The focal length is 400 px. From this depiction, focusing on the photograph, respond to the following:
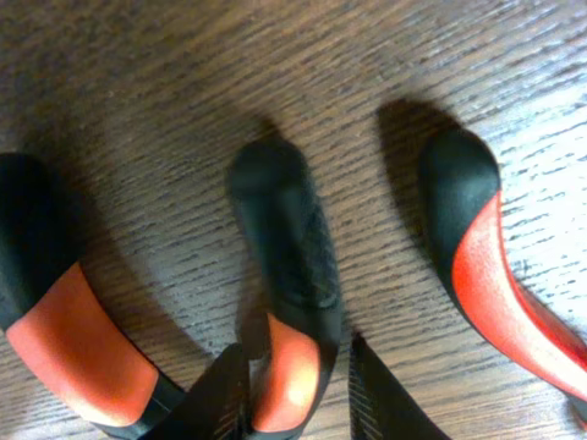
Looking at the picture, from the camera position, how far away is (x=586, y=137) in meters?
0.064

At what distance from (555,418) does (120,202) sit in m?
0.122

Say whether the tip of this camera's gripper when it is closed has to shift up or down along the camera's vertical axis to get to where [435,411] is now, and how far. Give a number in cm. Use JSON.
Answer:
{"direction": "down", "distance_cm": 1.7}

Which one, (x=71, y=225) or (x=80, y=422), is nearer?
(x=71, y=225)

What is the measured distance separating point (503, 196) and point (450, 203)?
18mm

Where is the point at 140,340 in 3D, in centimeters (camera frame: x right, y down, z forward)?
(-3.8, 3.0, 9.9)

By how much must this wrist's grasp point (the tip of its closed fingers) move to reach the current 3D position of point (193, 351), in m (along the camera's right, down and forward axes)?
(-0.026, -0.002, 0.005)

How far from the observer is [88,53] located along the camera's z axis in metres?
0.063

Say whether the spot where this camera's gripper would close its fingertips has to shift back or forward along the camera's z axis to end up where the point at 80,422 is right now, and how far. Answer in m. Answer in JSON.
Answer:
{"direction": "forward", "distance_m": 0.027}

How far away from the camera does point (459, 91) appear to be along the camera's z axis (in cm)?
6.2

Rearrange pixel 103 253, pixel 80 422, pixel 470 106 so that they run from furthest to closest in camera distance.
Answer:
pixel 80 422 > pixel 103 253 > pixel 470 106

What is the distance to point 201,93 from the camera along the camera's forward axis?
65 mm

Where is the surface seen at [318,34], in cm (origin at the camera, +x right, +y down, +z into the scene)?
(0.4, -2.8, 5.9)

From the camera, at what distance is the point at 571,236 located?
0.074m

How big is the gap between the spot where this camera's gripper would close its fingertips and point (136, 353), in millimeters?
39

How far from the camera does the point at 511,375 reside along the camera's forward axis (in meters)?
0.097

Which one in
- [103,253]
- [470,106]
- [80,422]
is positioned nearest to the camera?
[470,106]

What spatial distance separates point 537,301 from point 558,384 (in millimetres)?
17

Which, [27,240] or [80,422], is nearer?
[27,240]

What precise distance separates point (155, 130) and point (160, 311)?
45 millimetres

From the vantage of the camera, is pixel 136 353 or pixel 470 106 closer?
pixel 470 106

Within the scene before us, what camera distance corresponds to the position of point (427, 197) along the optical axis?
0.204ft

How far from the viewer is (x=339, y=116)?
6.5 centimetres

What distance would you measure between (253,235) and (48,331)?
4.7cm

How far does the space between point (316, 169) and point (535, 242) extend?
4.5cm

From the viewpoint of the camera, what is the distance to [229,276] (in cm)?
8.6

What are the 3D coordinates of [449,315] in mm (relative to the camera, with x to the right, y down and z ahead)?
(35, 21, 87)
